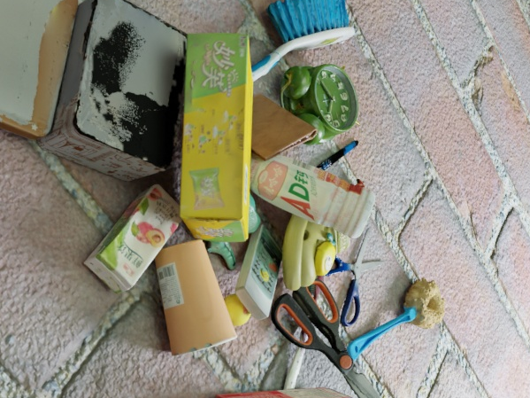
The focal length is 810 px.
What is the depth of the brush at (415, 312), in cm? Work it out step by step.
Edges: (347, 353), (441, 293)
True size across the line of sight ≈ 17.5 cm
Size in the image = √((441 - 347)² + (353 - 293)²) = 112 px
Depth = focal length · true size / size in the image = 810 · 17.5 / 112 = 126.6 cm
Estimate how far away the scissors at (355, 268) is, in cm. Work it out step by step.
Edges: (367, 230), (344, 326)
True size across the line of sight ≈ 15.0 cm
Size in the image = √((367 - 344)² + (326 - 230)²) = 99 px
Depth = focal length · true size / size in the image = 810 · 15.0 / 99 = 122.7 cm
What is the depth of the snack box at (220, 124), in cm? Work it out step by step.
Edges: (219, 33), (213, 240)
True size across the line of sight ≈ 23.7 cm
Size in the image = √((219 - 213)² + (240 - 33)²) = 207 px
Depth = focal length · true size / size in the image = 810 · 23.7 / 207 = 92.7 cm
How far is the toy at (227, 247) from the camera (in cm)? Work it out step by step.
Edges: (255, 203), (208, 253)
True size across the line of sight ≈ 8.7 cm
Size in the image = √((255 - 208)² + (253 - 203)²) = 69 px
Depth = focal length · true size / size in the image = 810 · 8.7 / 69 = 102.1 cm
